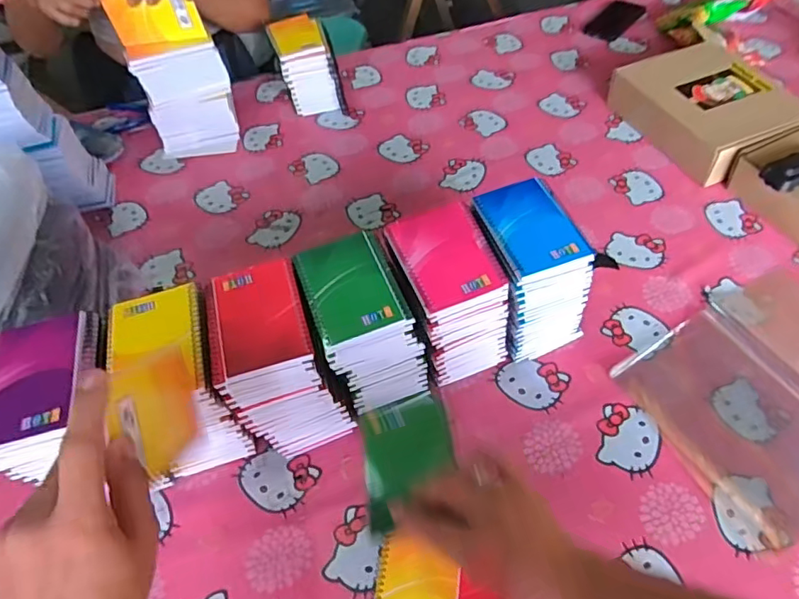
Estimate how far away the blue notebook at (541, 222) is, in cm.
57.6
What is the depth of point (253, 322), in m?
0.524
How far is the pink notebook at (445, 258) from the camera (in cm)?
56.3
